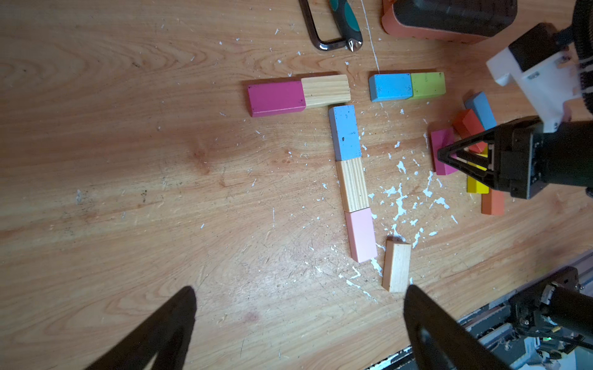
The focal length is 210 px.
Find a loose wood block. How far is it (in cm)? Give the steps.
Position in the image: (396, 266)
Edges: (384, 263), (409, 265)
Apparent size = sqrt((409 - 384)**2 + (265 - 263)**2) = 25 px
Actual size ~ 3.3 cm
Distance = focal length * actual size / apparent size = 210 * 3.3 / 25 = 27.7 cm
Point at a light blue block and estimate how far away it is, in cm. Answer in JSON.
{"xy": [390, 87], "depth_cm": 26.9}
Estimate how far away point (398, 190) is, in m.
0.290
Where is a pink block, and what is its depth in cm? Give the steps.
Position in the image: (361, 234)
Edges: (357, 210), (365, 261)
Apparent size = sqrt((365 - 357)**2 + (261 - 210)**2) = 52 px
Actual size ~ 6.0 cm
Distance = focal length * actual size / apparent size = 210 * 6.0 / 52 = 24.2 cm
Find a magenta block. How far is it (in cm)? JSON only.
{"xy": [276, 97], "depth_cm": 22.2}
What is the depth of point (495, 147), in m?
0.226
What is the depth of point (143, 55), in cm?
19.7
